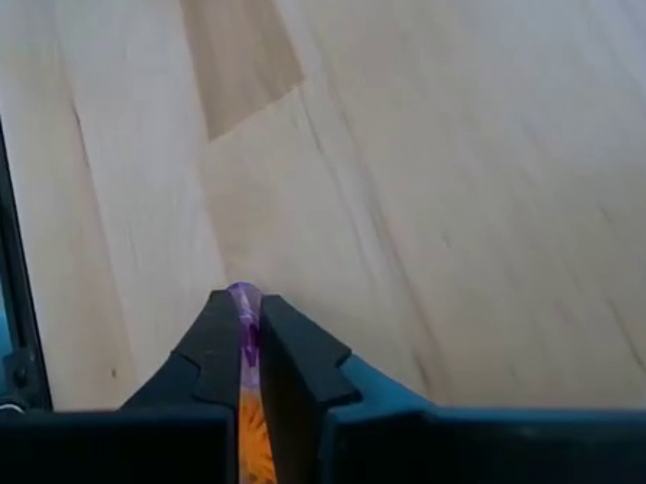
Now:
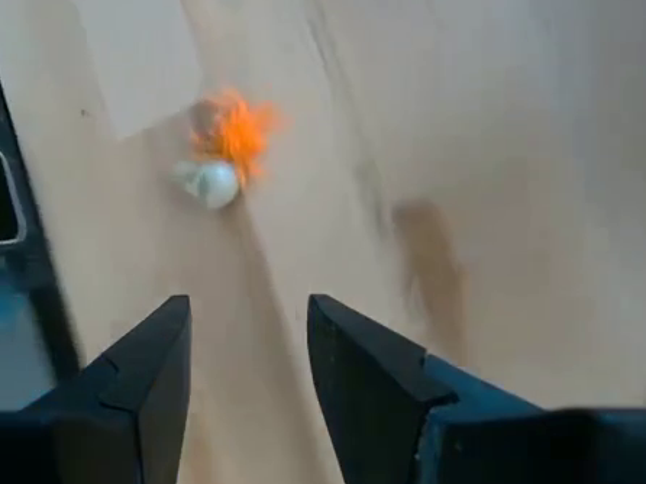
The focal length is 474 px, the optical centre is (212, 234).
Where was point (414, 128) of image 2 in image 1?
out of view
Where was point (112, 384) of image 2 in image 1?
on the gripper
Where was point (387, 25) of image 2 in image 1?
[527, 344]
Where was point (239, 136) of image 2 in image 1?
hidden
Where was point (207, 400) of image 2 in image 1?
out of view
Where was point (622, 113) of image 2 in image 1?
out of view
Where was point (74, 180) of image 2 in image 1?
hidden
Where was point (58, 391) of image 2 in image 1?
on the gripper
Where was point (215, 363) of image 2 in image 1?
out of view
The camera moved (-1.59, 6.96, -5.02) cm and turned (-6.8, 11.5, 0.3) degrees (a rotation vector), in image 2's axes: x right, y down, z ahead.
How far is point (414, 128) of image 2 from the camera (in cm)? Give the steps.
Same point in image 1: out of view, so can't triangulate
Depth by eye ≈ 13.8 cm
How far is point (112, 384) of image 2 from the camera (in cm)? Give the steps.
Same point in image 1: it moves with the camera, so can't triangulate
Depth by eye ≈ 6.4 cm
